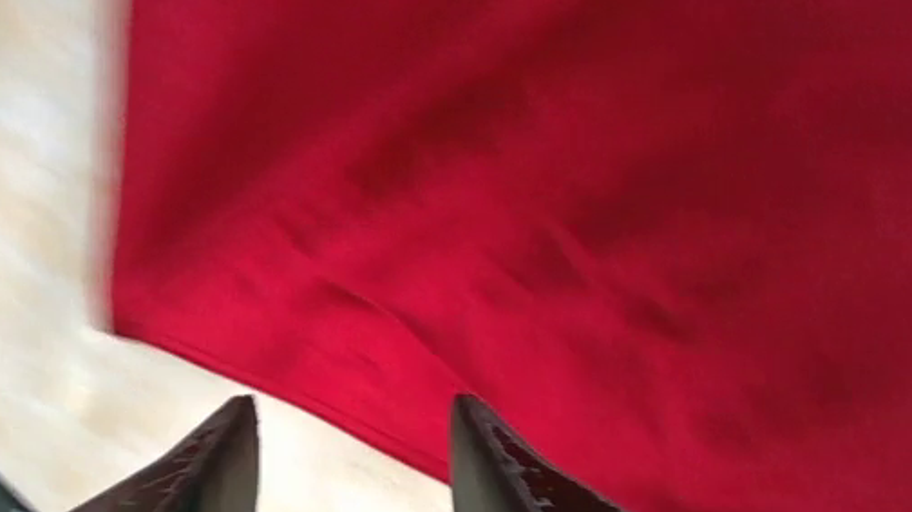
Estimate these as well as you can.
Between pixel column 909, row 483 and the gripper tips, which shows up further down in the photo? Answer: pixel column 909, row 483
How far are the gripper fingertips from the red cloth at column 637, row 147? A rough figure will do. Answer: ~9cm
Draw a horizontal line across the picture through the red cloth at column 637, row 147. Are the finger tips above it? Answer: no
